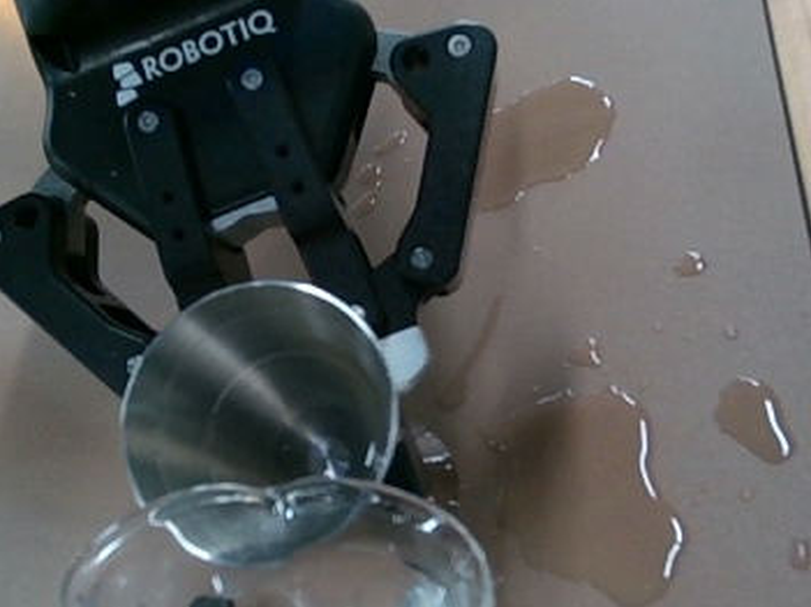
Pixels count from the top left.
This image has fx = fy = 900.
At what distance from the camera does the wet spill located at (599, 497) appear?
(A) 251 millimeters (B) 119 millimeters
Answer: (A)
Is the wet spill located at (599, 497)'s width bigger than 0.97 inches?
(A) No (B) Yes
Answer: (B)
